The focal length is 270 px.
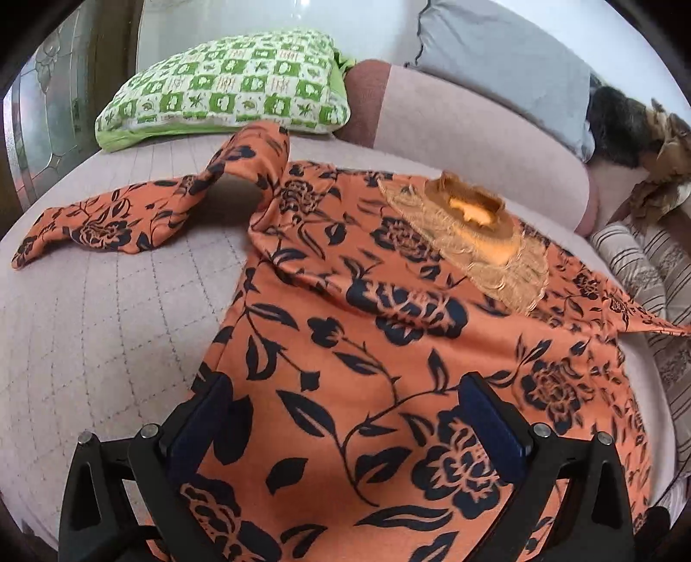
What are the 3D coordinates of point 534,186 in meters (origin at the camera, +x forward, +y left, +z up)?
(0.547, -0.528, 0.300)

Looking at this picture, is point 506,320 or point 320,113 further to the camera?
point 320,113

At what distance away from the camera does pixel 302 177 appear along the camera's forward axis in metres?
0.28

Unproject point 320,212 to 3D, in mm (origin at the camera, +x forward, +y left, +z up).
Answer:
(244, 21, 79)

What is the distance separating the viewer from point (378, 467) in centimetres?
10.9

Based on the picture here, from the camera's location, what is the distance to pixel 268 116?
379 mm

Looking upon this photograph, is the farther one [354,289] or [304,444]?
[354,289]

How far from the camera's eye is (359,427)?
122 millimetres

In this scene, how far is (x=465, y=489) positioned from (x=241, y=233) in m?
0.25

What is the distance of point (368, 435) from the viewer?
11.9 centimetres

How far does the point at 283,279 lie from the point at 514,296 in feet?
0.74

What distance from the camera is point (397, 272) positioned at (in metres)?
0.21

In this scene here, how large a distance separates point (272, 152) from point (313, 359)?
0.526 feet

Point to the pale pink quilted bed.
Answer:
(107, 311)

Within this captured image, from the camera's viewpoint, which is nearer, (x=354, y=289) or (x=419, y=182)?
(x=354, y=289)

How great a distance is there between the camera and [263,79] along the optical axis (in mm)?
330

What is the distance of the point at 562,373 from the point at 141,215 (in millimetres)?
418

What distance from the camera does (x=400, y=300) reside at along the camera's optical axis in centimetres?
16.3
